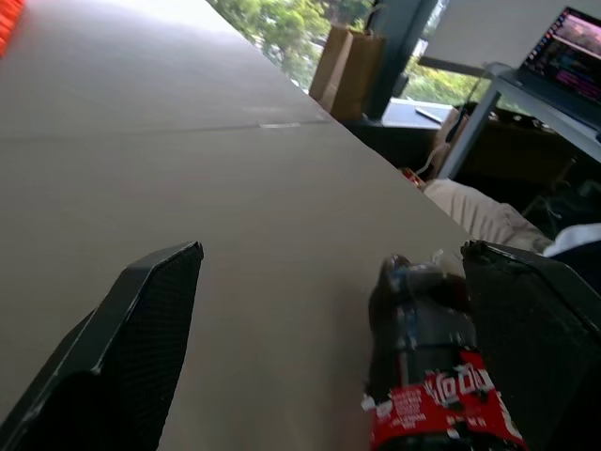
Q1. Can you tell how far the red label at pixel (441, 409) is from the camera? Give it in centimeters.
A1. The camera is 13.1 cm from the red label at pixel (441, 409).

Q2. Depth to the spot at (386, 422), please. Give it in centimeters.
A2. About 14.0 cm.

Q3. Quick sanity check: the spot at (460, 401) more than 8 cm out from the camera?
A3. yes

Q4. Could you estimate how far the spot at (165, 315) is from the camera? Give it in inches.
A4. Somewhere near 3.0 in.

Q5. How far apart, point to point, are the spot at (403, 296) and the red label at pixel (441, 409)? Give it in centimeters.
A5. Best guess: 5.6 cm.

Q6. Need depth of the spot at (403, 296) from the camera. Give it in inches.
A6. 7.0 in or so.

